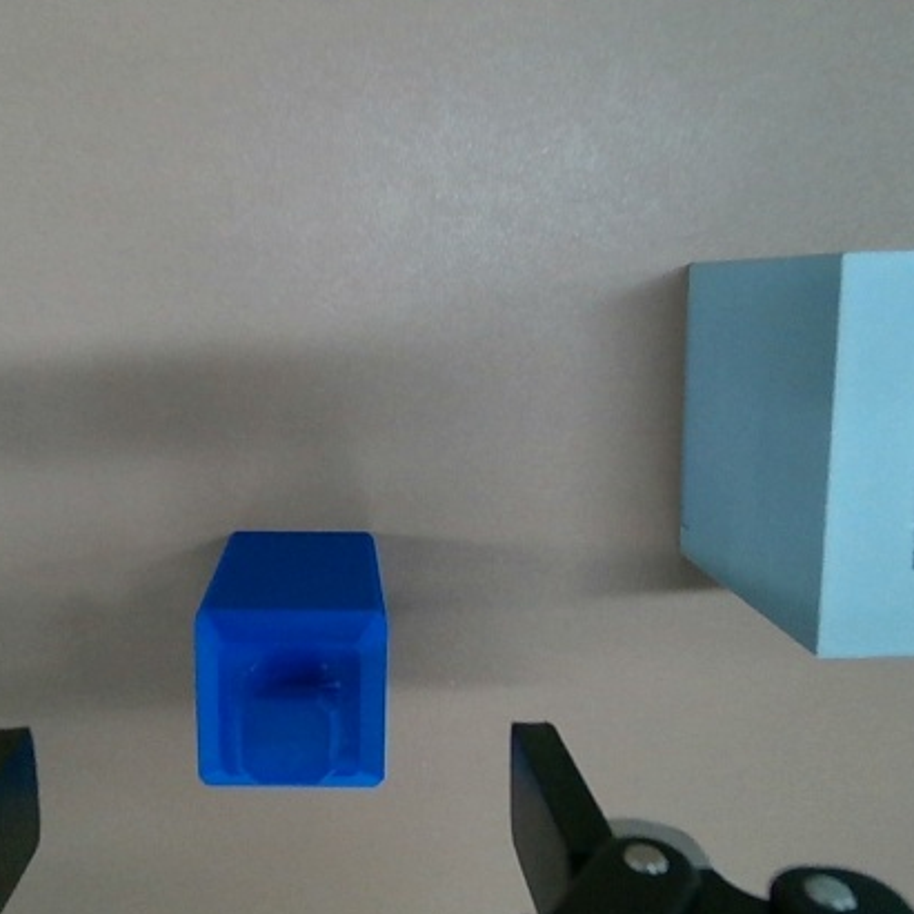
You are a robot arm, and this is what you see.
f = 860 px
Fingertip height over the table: 11.4 cm
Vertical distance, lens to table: 25.8 cm
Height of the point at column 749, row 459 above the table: 4.3 cm
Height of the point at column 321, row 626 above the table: 6.7 cm
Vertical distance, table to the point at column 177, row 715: 0.0 cm
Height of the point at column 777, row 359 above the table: 5.4 cm
